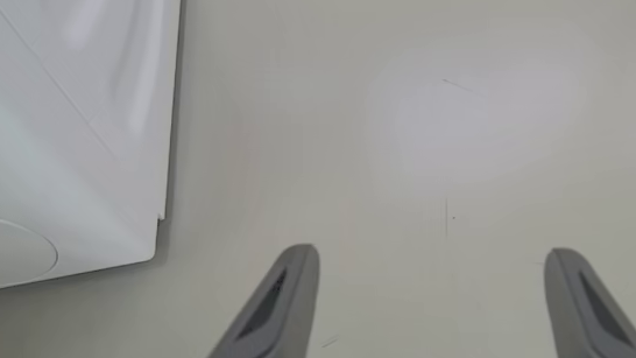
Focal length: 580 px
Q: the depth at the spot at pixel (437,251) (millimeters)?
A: ~421mm
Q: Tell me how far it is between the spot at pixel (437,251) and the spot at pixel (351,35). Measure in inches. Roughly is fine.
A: ~10in
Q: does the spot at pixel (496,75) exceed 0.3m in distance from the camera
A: Yep
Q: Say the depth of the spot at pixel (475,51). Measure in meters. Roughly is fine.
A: ~0.52m
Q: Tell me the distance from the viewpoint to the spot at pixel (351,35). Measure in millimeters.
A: ~569mm
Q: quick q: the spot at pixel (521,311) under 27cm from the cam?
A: Nope
